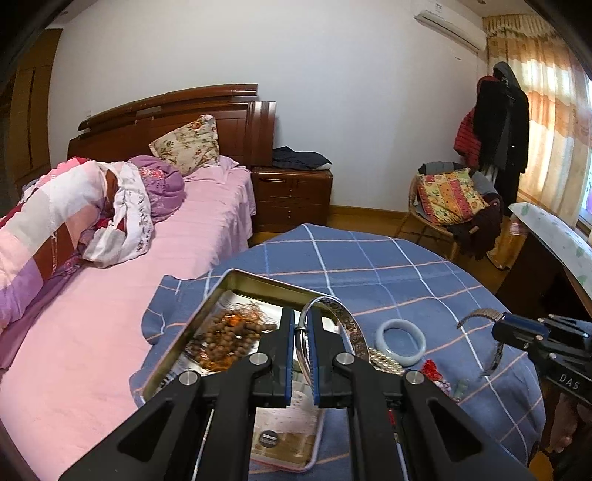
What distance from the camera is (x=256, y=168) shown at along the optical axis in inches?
56.77

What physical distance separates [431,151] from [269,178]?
1.554 metres

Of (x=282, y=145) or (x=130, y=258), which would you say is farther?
(x=282, y=145)

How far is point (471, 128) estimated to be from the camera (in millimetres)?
1192

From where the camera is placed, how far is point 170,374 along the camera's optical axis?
17.6cm

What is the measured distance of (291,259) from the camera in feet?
1.252

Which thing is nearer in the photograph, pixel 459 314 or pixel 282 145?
pixel 459 314

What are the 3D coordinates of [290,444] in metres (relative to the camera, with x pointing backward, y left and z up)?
(-0.154, 0.007, -0.172)

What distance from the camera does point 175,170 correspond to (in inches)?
34.03

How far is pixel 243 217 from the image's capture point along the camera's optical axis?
1.131 meters

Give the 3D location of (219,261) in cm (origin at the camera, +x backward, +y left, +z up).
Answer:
(-72.3, 25.7, -1.8)

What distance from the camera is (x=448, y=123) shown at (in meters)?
1.539

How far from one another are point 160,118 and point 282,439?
6.076 ft

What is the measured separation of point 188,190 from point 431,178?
1.441 metres

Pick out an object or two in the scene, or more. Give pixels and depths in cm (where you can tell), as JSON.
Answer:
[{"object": "blue checked tablecloth", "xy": [370, 259], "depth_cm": 40.6}, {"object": "thin silver bangle", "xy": [348, 326]}, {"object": "pale jade bangle", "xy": [400, 339]}, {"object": "open tin", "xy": [237, 276], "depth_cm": 28.7}]

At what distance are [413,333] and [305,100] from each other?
1757mm

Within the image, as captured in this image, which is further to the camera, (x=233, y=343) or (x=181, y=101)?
(x=181, y=101)

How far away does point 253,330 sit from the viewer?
0.246 metres
